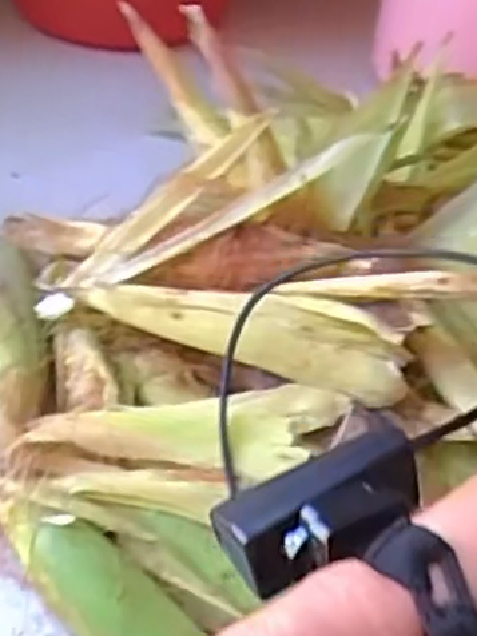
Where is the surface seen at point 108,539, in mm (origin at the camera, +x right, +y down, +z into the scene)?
(-73, 126, 497)

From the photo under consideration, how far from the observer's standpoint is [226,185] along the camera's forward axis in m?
0.63

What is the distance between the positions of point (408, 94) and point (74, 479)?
1.313ft

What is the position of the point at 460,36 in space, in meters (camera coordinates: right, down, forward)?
(0.228, -0.292, 1.023)

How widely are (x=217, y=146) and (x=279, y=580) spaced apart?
0.39m

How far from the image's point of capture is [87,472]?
0.53 meters

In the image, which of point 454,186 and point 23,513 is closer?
point 23,513

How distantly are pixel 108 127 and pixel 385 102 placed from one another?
16.70 inches

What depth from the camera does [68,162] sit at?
3.513ft

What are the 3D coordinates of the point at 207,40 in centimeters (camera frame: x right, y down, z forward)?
(-2.6, -20.7, 70.4)

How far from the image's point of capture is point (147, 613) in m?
0.47

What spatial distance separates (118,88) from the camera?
1.04 m

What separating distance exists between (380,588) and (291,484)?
6.4cm

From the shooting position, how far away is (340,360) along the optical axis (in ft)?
1.88

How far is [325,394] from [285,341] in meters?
0.04

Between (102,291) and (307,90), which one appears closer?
(102,291)

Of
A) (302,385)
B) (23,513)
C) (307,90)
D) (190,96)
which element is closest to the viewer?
(23,513)

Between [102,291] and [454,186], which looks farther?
[454,186]

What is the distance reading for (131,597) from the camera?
47.1 centimetres

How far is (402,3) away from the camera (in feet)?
3.23

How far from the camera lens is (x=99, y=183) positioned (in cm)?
106.9

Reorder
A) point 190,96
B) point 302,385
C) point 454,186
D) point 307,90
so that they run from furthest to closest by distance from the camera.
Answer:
point 307,90 → point 454,186 → point 190,96 → point 302,385

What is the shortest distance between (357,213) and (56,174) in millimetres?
515
